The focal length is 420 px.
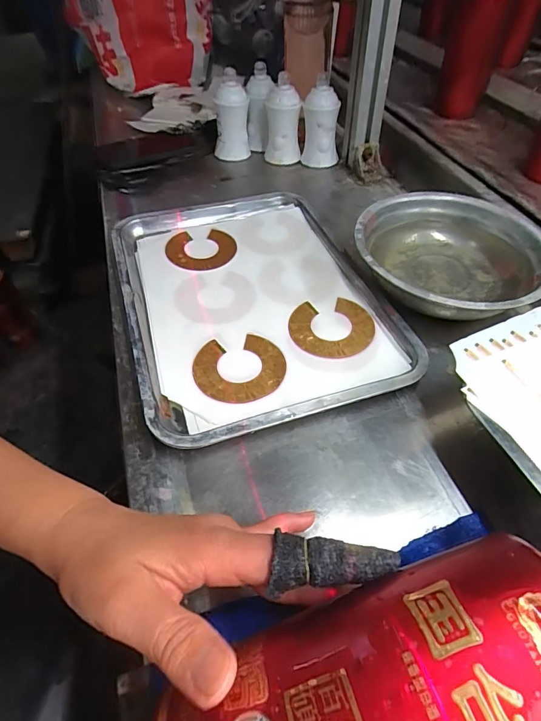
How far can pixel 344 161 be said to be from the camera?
0.67m

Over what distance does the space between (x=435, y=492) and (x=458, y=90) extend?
0.74m

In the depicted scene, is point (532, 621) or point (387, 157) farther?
point (387, 157)

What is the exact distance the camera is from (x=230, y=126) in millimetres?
676

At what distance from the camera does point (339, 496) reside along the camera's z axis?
0.32m

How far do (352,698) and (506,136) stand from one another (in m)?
0.82

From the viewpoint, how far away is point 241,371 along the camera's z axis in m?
0.38

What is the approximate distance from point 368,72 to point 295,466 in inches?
21.07

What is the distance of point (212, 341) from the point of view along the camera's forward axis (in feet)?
1.33

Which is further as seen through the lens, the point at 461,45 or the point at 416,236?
the point at 461,45

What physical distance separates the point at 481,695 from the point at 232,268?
0.43 meters

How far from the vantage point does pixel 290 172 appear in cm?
67.8

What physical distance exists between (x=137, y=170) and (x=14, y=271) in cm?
105.7

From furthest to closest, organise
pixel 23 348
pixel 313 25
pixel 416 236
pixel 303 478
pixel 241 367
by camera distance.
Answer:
pixel 23 348, pixel 313 25, pixel 416 236, pixel 241 367, pixel 303 478

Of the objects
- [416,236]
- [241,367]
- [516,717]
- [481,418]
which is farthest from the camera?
[416,236]

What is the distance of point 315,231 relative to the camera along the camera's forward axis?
532 millimetres

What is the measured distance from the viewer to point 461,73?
0.72m

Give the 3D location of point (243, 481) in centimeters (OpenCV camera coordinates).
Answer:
(-2.1, 9.4, 32.1)

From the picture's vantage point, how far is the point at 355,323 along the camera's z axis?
422 mm

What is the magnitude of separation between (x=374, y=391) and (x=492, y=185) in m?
0.40

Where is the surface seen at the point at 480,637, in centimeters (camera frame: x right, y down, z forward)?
(7.3, 9.7, 14.5)

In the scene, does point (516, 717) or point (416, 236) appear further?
point (416, 236)

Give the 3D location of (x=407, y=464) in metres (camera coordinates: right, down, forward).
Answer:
(0.110, 0.083, 0.333)
